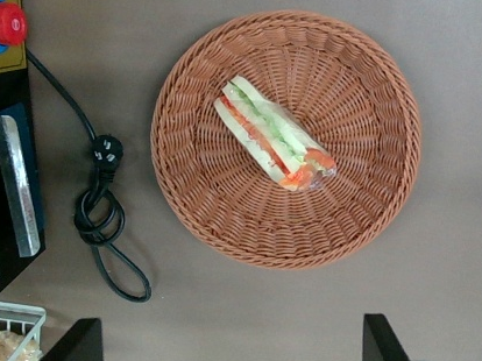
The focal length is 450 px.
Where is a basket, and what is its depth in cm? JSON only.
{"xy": [309, 62], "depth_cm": 51.1}
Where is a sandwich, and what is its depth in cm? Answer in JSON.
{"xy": [292, 158], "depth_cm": 43.7}
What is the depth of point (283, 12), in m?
0.46
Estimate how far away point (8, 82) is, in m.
0.48
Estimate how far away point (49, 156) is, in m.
0.55
